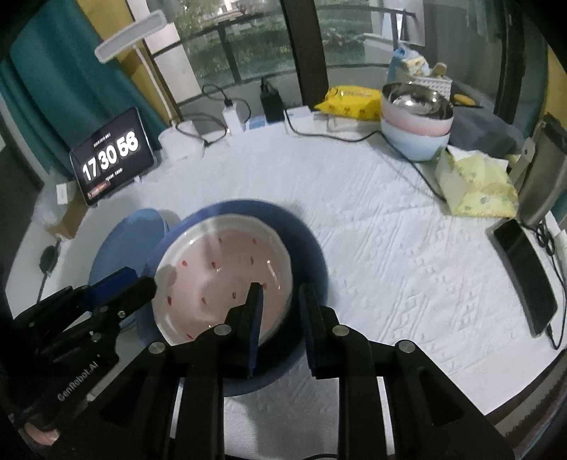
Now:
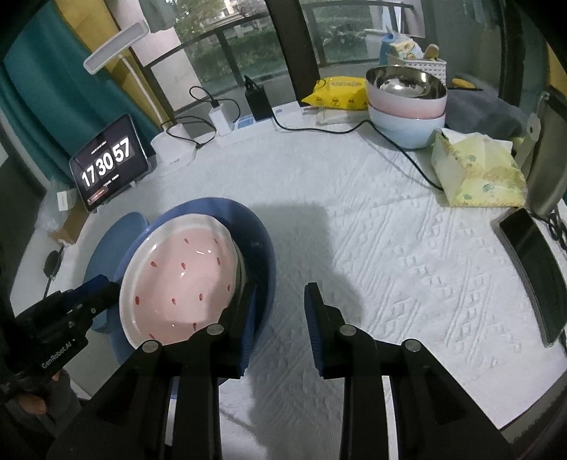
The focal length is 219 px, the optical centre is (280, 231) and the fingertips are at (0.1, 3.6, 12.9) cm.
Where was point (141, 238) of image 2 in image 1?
[170, 238]
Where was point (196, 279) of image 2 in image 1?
[229, 278]
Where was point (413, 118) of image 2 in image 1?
[422, 135]
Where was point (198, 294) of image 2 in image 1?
[231, 293]
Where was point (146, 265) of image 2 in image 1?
[177, 265]
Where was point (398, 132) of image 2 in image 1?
[407, 146]
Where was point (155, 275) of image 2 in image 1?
[186, 275]
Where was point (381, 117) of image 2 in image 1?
[392, 131]
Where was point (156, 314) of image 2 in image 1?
[187, 313]
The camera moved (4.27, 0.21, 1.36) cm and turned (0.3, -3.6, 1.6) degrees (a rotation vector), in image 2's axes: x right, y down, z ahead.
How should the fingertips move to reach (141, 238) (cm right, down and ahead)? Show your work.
Same point in image 1: (170, 238)
Lens distortion: too large to triangulate
Depth ≈ 18.4 cm
Right of the camera ≈ -13.7 cm
Down from the camera ≈ 0.8 cm
From the fingertips = (right, down, depth) - fingertips = (-13.7, 0.8, 18.4) - (0.1, 3.6, 12.9) = (-13.8, -2.8, 5.5) cm
Between the fingers? no
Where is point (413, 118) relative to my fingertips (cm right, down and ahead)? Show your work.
Same point in image 1: (422, 135)
Lens distortion: too large to triangulate
Depth ≈ 20.1 cm
Right of the camera ≈ 15.8 cm
Down from the camera ≈ -13.5 cm
From the fingertips = (right, down, depth) - fingertips = (15.8, -13.5, 20.1) - (0.1, 3.6, 12.9) = (15.7, -17.1, 7.2) cm
Between the fingers? no
